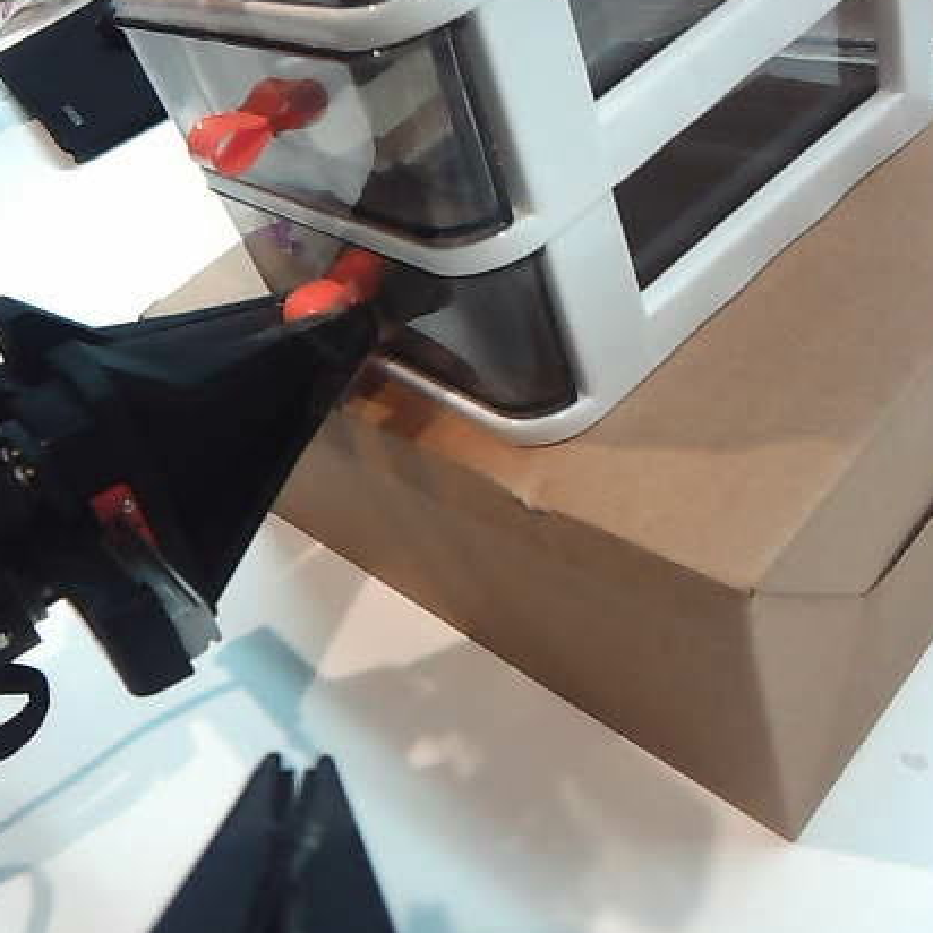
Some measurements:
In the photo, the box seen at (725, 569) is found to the right of the gripper.
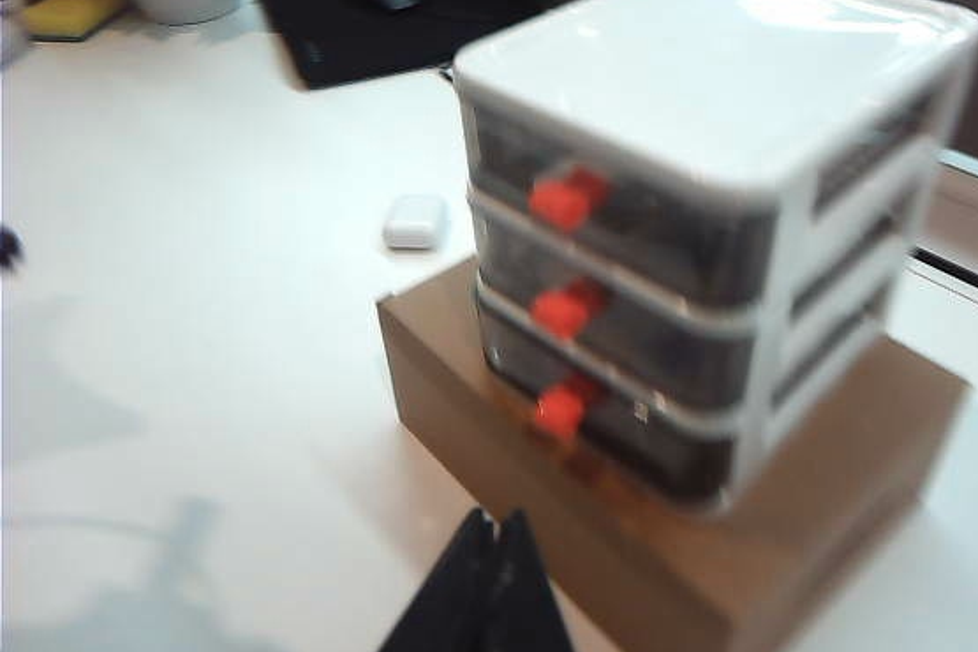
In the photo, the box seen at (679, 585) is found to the right of the gripper.
